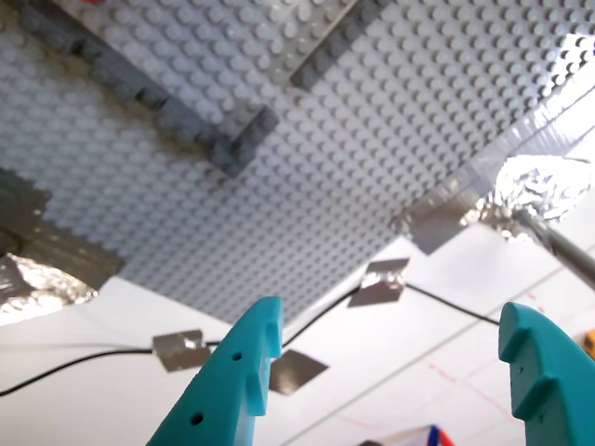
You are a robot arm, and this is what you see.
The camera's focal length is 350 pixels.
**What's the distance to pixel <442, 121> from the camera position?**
6.9 in

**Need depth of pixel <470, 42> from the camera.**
6.1 in

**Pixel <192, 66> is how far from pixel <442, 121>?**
4.8 in

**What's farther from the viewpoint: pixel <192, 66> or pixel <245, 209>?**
pixel <245, 209>

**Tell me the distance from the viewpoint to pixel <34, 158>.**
6.1 in

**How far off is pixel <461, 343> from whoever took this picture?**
12.6 in

